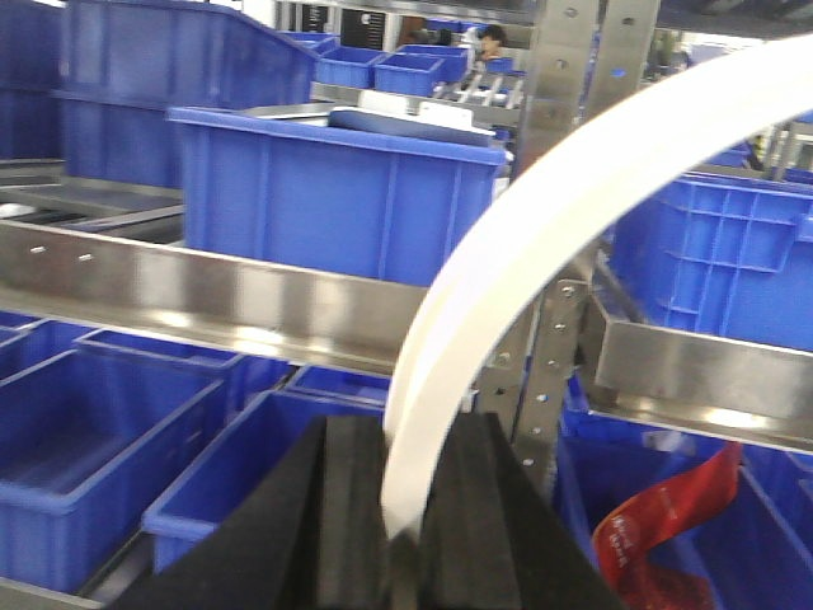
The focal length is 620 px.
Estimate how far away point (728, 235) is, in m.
0.646
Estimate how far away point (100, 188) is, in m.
1.062
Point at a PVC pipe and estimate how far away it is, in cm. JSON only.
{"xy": [508, 229], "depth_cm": 8.7}
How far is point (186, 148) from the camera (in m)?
0.697
